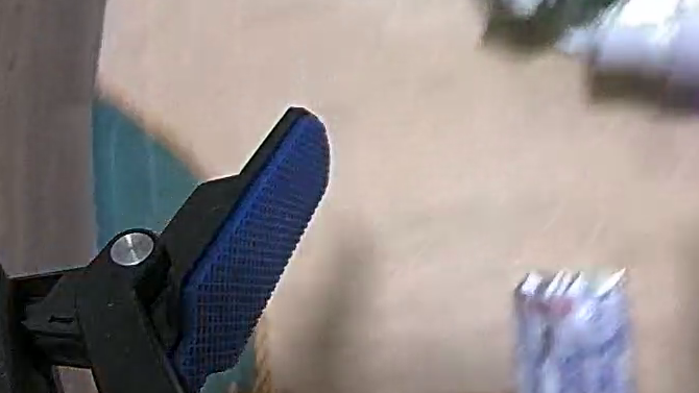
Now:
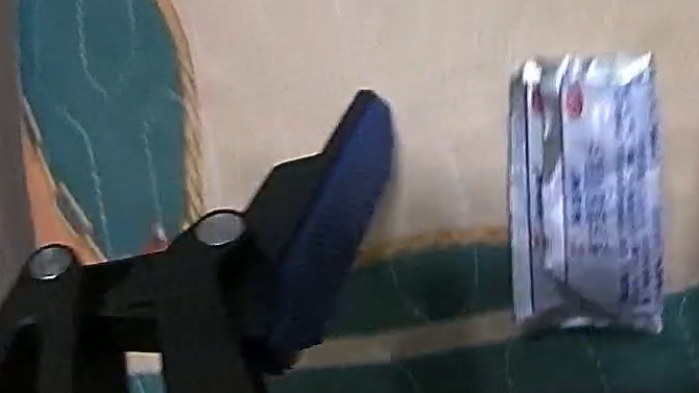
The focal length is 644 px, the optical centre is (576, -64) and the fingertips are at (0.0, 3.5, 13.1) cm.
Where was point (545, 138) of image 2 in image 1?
[542, 331]
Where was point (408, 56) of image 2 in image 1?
[435, 270]
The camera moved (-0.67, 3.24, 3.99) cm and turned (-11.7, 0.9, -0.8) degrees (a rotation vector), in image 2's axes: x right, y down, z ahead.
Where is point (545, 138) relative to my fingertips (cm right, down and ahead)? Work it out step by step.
Match in image 1: (542, 331)
Lens distortion: too large to triangulate
Depth by eye: about 12.7 cm
Right of the camera = (x - centre x) * depth / focal length = (545 - 576) * 12.7 / 644 = -0.6 cm
Down from the camera = (y - centre y) * depth / focal length = (138 - (-64)) * 12.7 / 644 = 4.0 cm
Offset = (right, down, depth) - fingertips = (-0.6, 4.0, 12.7) - (0.0, 3.5, 13.1) = (-0.6, 0.5, -0.4) cm
Between the fingers? yes
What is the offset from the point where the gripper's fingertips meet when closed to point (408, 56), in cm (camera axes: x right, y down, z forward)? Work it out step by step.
Match in image 1: (435, 270)
Lens distortion: too large to triangulate
Depth by eye: about 13.7 cm
Right of the camera: about -3.7 cm
Down from the camera: about 2.7 cm
Offset = (right, down, depth) - fingertips = (-3.7, 2.7, 13.7) - (0.0, 3.5, 13.1) = (-3.7, -0.8, 0.6) cm
Between the fingers? maybe
